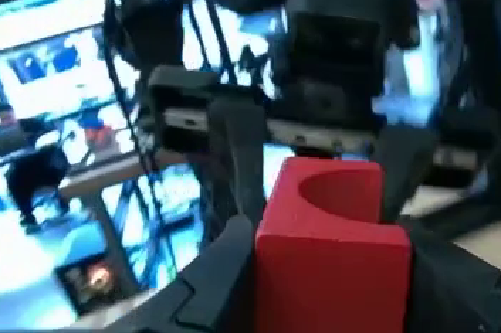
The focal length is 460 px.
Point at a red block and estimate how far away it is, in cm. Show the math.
Pixel: (332, 257)
Edges: (256, 261), (409, 271)
Size in the image = sqrt((409 - 256)**2 + (271 - 261)**2) = 153 px
Physical size ~ 2.8 cm
Distance from the camera = focal length * physical size / size in the image = 460 * 2.8 / 153 = 8.4 cm
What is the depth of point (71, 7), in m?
3.732
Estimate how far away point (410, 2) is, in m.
0.213
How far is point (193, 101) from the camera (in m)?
0.247
